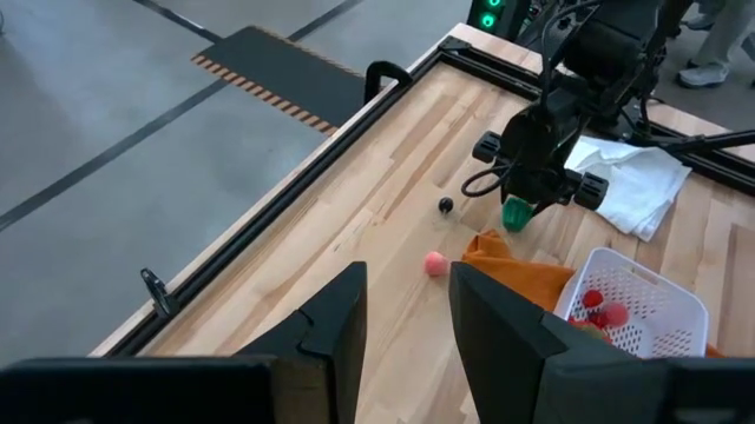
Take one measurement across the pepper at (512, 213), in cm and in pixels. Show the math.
Physical span: about 4.4 cm
Edges: (501, 208), (528, 221)
Apparent span = sqrt((528 - 501)^2 + (221 - 208)^2) = 30 px
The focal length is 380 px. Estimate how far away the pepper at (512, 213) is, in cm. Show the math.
Distance from the camera = focal length * physical span / apparent span = 380 * 4.4 / 30 = 55.7 cm
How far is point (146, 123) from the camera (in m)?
1.90
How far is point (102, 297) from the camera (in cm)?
137.5
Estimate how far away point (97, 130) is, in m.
1.85
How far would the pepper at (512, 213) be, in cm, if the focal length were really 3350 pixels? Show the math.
Distance from the camera = focal length * physical span / apparent span = 3350 * 4.4 / 30 = 491.3 cm
